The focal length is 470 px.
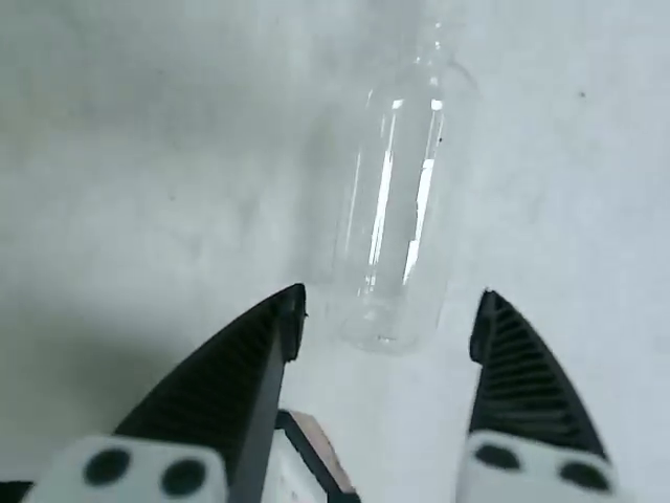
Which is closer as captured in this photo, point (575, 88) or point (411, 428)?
point (575, 88)

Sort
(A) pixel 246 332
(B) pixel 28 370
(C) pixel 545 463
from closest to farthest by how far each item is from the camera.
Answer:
(C) pixel 545 463 < (A) pixel 246 332 < (B) pixel 28 370

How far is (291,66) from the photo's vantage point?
0.174 meters

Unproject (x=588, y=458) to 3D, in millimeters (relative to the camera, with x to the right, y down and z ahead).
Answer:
(39, 33, 76)

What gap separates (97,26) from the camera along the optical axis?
169mm

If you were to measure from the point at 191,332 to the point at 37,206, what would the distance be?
0.078 m

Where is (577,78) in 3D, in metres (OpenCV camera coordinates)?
(0.087, -0.065, 0.177)

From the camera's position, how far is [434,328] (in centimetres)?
20.7

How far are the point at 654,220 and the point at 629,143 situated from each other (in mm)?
35

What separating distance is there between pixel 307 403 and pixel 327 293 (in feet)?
0.182

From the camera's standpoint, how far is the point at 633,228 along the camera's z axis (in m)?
0.195

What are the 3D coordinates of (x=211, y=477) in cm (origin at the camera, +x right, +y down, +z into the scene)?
(-2.0, 3.4, 7.2)

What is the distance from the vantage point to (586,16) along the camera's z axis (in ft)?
0.561

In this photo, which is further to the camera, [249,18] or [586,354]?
[586,354]

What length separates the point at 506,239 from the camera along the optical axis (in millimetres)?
195

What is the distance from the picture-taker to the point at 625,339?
21.1cm

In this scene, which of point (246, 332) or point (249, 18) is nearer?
point (246, 332)

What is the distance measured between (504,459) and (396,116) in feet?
0.440

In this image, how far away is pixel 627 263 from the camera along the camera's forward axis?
0.200 m

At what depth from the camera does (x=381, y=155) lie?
18.4 centimetres

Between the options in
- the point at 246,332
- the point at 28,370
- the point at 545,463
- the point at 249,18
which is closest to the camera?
the point at 545,463

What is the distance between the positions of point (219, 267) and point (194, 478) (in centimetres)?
13.1
